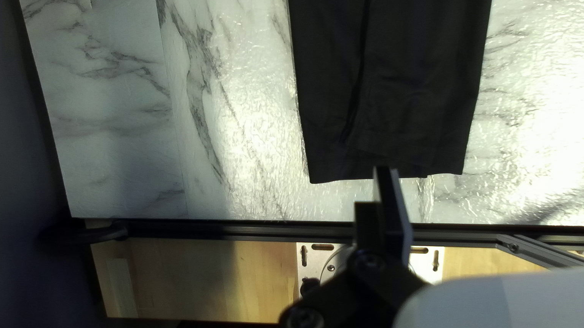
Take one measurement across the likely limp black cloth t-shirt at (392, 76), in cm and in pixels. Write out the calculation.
Physical span ≈ 19.7 cm
Edge pixels: (296, 76), (479, 76)
Apparent span = 479 − 296 = 183 px
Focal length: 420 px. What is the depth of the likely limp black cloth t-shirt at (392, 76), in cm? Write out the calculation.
Depth = focal length × physical span ÷ apparent span = 420 × 19.7 ÷ 183 = 45.2 cm
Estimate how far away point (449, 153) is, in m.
0.47
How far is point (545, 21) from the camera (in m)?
0.42
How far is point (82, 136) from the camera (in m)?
0.51
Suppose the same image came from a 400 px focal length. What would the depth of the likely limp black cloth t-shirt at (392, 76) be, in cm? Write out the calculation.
Depth = focal length × physical span ÷ apparent span = 400 × 19.7 ÷ 183 = 43.1 cm
